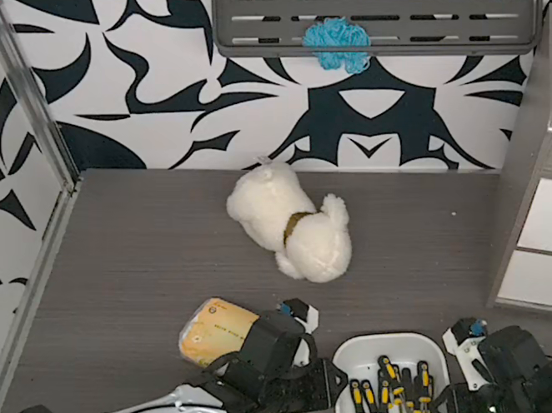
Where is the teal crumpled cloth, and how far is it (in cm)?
(341, 42), 92.8 cm
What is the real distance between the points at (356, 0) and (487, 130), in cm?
38.1
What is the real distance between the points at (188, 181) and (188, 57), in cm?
25.9
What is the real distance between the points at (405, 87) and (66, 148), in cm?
65.6
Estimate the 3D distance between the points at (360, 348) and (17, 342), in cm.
57.4
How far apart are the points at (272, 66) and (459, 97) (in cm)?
34.0
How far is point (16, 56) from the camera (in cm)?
103.3
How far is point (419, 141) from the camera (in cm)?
120.9
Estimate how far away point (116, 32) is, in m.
1.032
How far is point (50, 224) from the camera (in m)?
1.209
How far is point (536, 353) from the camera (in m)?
0.706
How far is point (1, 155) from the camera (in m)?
1.041
